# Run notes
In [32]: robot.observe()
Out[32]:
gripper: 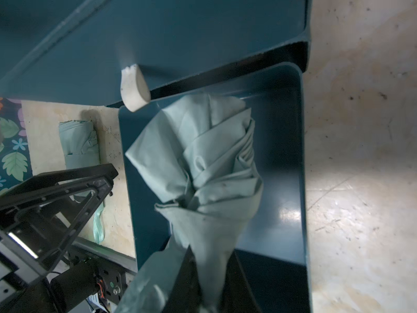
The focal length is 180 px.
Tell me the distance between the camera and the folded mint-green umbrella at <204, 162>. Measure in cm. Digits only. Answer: 7.8
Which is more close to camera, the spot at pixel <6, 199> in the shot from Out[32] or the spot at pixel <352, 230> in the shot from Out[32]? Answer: spot at pixel <6, 199> in the shot from Out[32]
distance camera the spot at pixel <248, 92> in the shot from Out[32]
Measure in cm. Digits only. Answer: 17.7
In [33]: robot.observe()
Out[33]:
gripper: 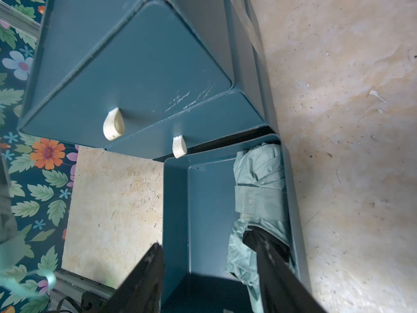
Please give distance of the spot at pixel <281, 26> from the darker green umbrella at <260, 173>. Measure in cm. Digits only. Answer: 23.1
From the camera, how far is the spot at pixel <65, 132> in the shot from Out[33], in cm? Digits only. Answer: 15.4
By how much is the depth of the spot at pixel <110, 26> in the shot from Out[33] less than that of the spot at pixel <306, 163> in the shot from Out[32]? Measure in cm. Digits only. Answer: 8.6
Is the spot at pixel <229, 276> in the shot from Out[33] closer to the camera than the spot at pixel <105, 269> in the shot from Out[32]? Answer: yes
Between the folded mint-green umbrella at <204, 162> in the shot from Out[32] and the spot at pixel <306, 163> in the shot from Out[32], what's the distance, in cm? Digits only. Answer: 12.7
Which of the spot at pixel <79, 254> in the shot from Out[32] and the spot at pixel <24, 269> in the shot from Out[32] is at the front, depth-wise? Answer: spot at pixel <24, 269> in the shot from Out[32]
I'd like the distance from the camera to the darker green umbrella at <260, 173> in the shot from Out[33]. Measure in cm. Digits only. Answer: 19.8
